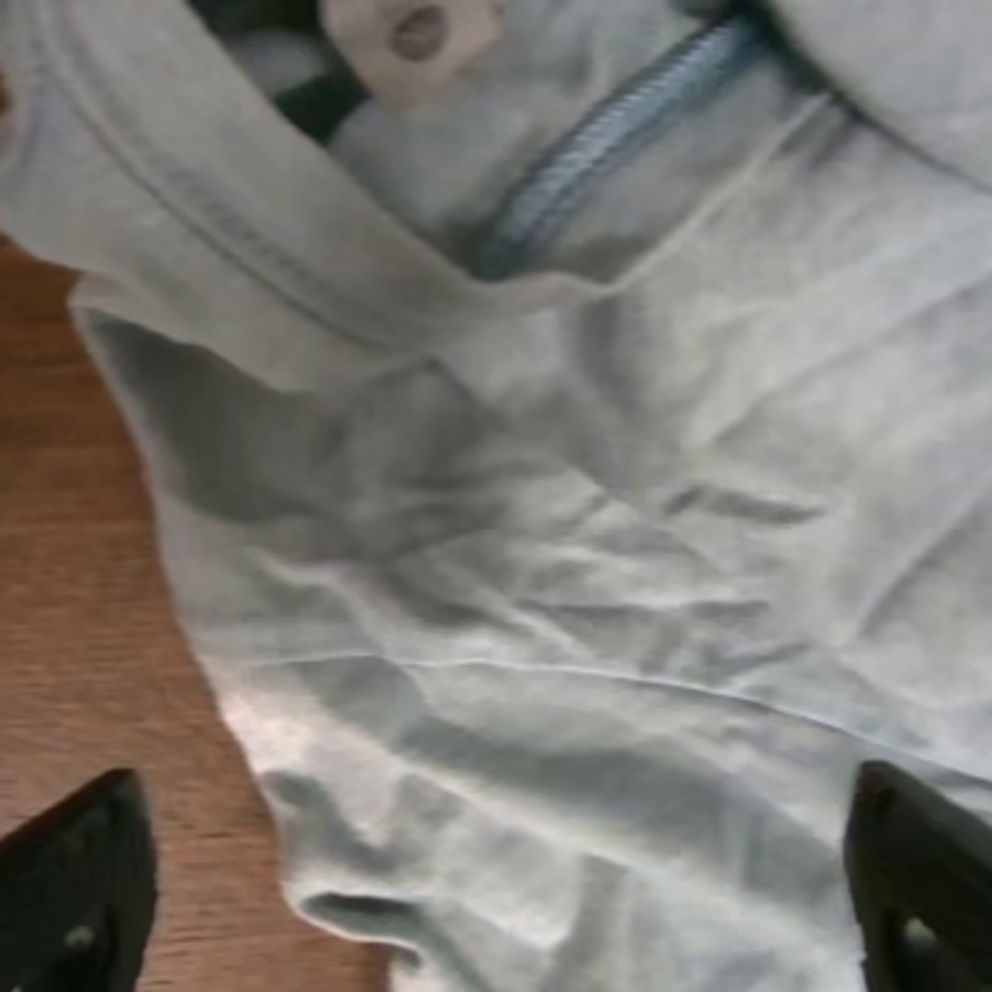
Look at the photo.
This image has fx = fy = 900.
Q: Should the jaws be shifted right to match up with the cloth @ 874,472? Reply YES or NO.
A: YES
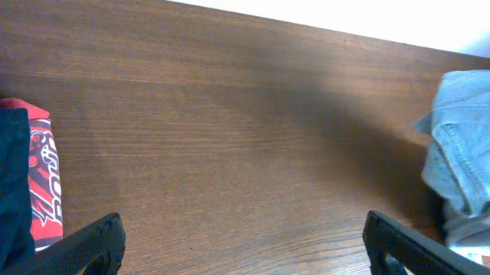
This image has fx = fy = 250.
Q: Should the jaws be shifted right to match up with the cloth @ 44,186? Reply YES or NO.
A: NO
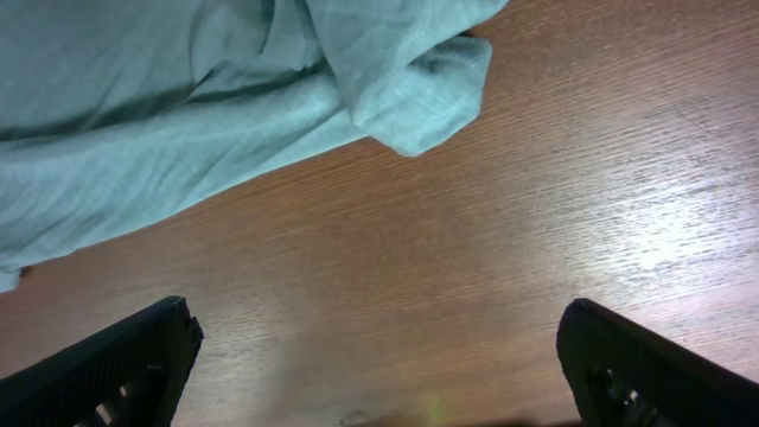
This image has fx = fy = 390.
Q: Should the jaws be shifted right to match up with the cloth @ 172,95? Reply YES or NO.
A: NO
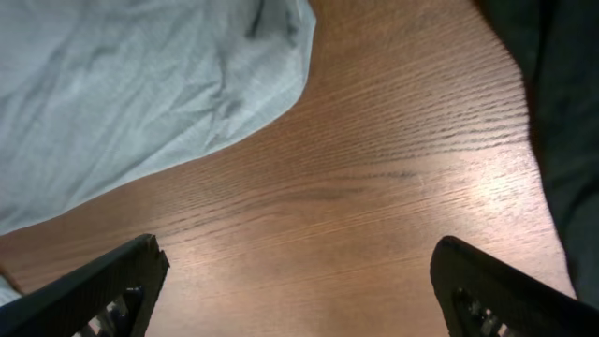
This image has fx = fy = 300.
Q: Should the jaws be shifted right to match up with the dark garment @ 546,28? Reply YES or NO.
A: YES
